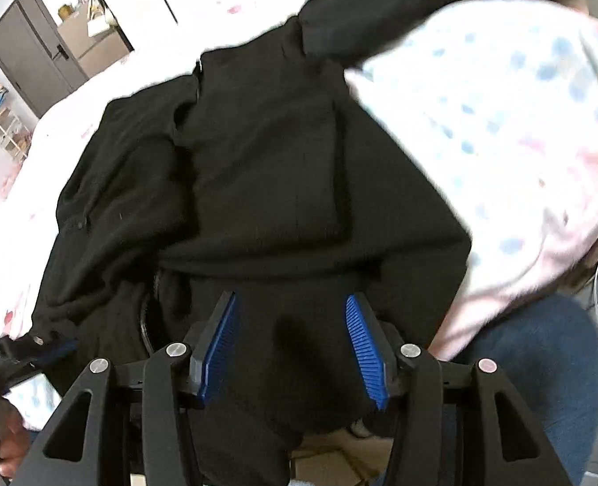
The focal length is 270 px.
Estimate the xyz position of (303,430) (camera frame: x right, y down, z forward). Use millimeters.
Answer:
(3, 104, 125)

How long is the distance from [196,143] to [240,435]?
229 mm

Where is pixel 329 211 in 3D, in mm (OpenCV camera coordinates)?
(17, -18, 151)

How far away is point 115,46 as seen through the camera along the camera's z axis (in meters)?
1.411

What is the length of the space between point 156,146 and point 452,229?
243 millimetres

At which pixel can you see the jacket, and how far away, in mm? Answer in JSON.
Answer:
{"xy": [274, 188], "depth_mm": 173}

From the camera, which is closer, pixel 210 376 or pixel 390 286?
pixel 210 376

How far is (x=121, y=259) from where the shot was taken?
172 mm

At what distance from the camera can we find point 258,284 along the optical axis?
0.527ft

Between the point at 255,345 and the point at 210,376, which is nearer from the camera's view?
the point at 210,376

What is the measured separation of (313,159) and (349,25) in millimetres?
212

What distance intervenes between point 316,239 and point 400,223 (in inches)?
1.87

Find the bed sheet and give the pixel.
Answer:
[513, 109]

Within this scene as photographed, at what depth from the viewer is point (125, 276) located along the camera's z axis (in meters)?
0.178

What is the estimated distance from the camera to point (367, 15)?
22.2 cm

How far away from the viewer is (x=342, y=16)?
0.790ft

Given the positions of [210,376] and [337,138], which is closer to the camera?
[210,376]

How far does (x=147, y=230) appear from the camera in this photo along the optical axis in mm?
171

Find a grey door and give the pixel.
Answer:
[31,47]

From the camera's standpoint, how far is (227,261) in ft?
0.546
